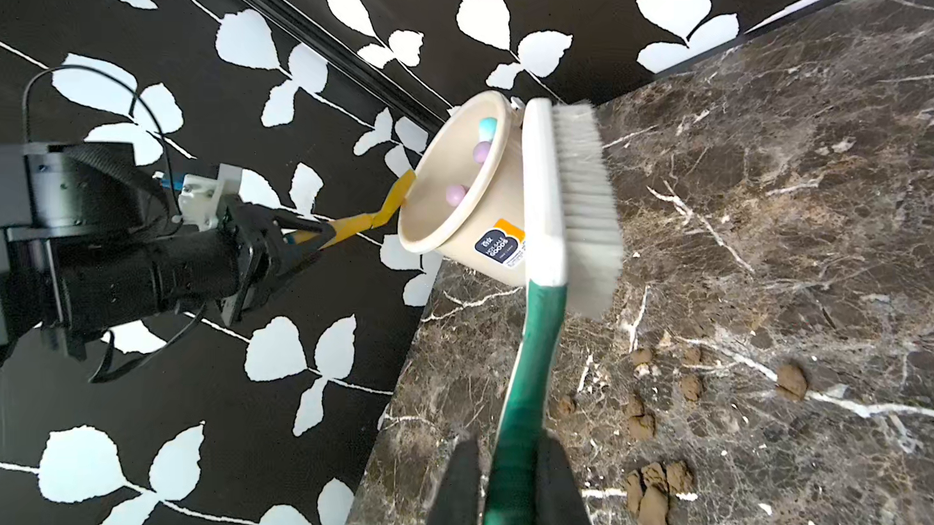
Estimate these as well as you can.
<question>For a straight-on approach to the white-bristled brush seen at <573, 201>, what lateral and vertical repositioning does the gripper need first?</question>
<answer>right by 2.1 centimeters, then up by 2.9 centimeters</answer>
<question>From the wrist camera, does the bucket seen at <467, 215> show up left or right of the gripper?</question>
<answer>left</answer>
<question>how much further forward from the gripper tips to the white-bristled brush seen at <573, 201></question>
<answer>6.2 centimeters</answer>
